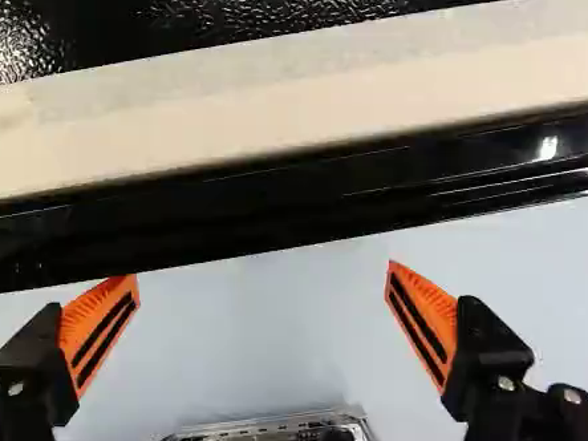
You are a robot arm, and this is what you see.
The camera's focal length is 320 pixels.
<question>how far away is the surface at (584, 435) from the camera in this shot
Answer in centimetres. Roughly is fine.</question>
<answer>10 cm</answer>
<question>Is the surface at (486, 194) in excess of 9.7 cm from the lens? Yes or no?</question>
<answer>yes</answer>
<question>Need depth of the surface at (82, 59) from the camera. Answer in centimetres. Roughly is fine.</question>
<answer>13 cm</answer>
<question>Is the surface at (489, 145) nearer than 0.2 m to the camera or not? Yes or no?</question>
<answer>yes</answer>
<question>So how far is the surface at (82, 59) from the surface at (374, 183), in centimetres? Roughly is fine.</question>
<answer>14 cm</answer>
